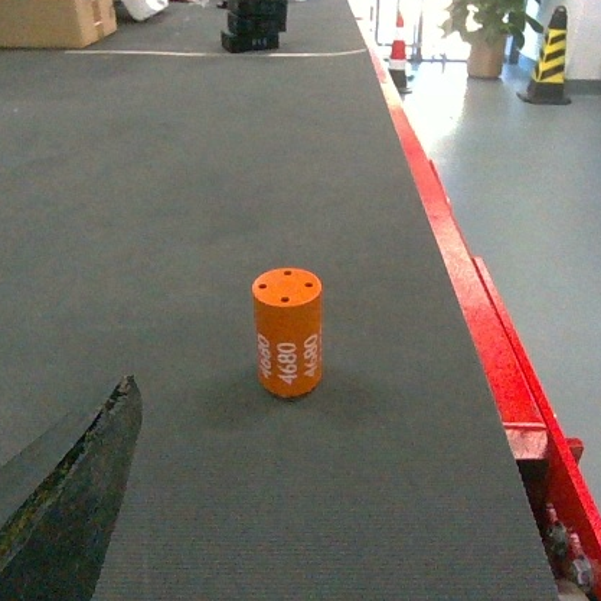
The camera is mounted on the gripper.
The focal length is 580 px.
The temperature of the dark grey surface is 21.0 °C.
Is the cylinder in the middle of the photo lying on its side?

No, it is standing upright.

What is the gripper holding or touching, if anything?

Nothing that can be seen

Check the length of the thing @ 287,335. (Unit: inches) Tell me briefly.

The maximum extent of the thing @ 287,335 is roughly 3 inches.

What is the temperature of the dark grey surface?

The temperature of the dark grey surface is 21.0 °C.

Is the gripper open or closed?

It can't be told for sure, because only one dark finger-like part shows at the left edge.

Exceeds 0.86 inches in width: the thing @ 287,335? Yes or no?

Yes.

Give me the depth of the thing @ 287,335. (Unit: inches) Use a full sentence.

The thing @ 287,335 has a depth from the camera of 14 inches.

